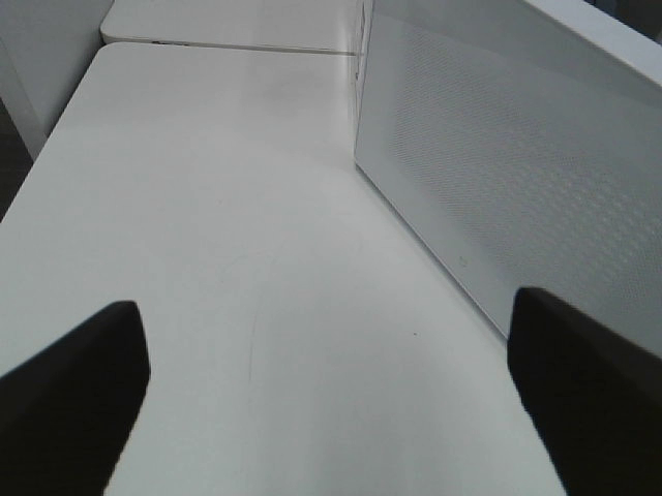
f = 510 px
* **farther object (the microwave door at (497, 176) | the point at (220, 40)):** The point at (220, 40).
* **the point at (609, 481) camera range:** 86 millimetres.
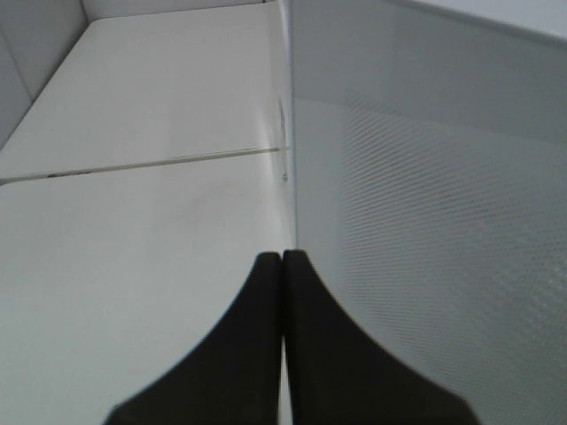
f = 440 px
* **farther object (the point at (200, 274) | the open microwave door at (425, 222)):** The point at (200, 274).
* **the point at (465, 314) camera range:** 206 millimetres.
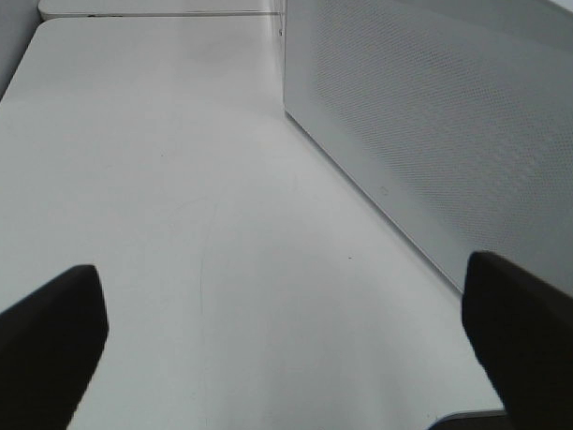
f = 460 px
* **farther object (the white perforated panel at (437, 113) | the bench at (156, 179)):** The bench.
* **the point at (321, 310) camera range:** 404 millimetres.
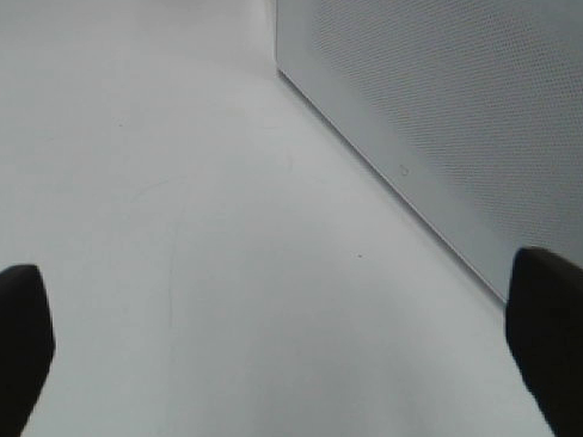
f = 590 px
* **farther object (the point at (219, 311) | the point at (503, 180)):** The point at (219, 311).
* **the point at (36, 297) camera range:** 115 millimetres.
